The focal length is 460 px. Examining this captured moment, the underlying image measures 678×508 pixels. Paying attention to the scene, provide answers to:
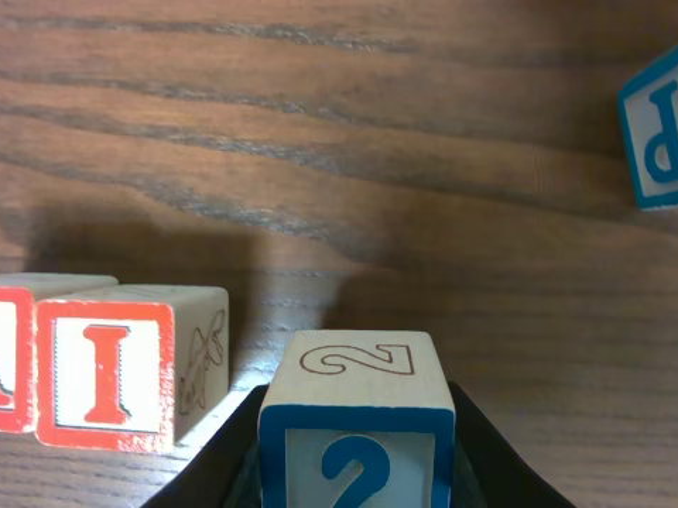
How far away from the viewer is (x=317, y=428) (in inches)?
2.80

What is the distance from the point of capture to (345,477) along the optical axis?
7.2 cm

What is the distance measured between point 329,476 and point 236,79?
0.311 feet

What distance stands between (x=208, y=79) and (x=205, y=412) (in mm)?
82

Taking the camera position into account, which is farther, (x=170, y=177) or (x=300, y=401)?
(x=170, y=177)

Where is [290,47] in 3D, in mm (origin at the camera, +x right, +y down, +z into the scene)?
(-12, -52, 116)

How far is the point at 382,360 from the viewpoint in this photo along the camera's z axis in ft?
0.283

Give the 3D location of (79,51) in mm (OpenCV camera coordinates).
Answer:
(-69, -54, 122)

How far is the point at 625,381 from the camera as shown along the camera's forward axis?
0.107 metres

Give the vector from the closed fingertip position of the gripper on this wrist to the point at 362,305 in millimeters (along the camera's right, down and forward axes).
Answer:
(4, -22, 20)

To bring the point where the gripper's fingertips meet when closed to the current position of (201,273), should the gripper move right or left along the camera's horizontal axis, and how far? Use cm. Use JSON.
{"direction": "left", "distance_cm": 3.7}

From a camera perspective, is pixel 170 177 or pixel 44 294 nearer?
pixel 44 294

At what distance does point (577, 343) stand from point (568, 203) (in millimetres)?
34

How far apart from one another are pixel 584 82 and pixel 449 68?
0.104ft

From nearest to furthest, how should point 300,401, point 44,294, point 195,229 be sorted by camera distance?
point 300,401, point 44,294, point 195,229

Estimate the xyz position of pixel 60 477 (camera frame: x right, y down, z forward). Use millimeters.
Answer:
(-76, 61, 125)

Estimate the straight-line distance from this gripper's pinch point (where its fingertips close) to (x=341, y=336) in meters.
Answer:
0.017

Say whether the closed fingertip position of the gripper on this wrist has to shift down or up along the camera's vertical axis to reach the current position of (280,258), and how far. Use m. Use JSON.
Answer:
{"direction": "up", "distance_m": 0.033}

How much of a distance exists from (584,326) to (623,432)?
0.027 metres

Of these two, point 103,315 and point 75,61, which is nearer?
point 103,315

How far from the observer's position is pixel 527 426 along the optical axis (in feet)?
0.361

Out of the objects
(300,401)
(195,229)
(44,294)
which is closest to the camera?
(300,401)

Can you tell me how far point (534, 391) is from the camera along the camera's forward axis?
0.110 metres

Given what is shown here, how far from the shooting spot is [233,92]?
0.117 metres

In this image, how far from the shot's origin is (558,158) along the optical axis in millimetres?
108

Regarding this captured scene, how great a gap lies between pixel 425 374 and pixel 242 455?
0.034m

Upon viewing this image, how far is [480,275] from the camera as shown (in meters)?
0.111
